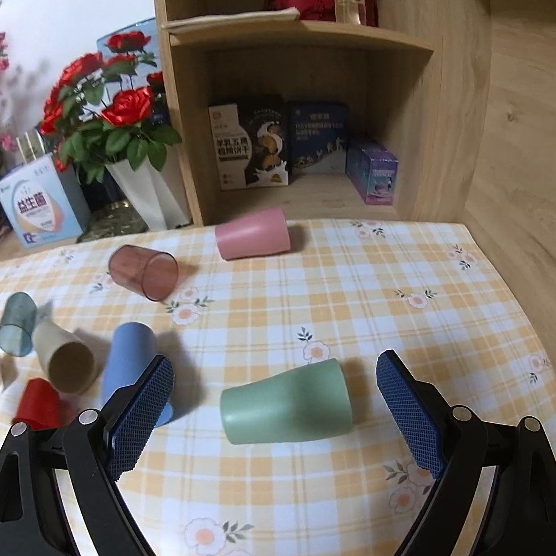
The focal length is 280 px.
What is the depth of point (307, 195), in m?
0.62
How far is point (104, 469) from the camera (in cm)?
5.1
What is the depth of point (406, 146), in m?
0.46
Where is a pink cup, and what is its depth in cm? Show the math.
Location: (252, 233)
Edges: (216, 244), (287, 228)
Size in the image = √((287 - 216)² + (244 - 228)²) = 73 px
Actual size ≈ 10.6 cm
Depth = focal length × actual size / size in the image = 280 × 10.6 / 73 = 40.7 cm
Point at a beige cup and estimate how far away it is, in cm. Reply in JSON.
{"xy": [65, 358], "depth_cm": 27.8}
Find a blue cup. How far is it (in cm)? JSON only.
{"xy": [130, 360], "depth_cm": 23.5}
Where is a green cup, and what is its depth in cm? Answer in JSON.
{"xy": [286, 407], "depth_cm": 20.2}
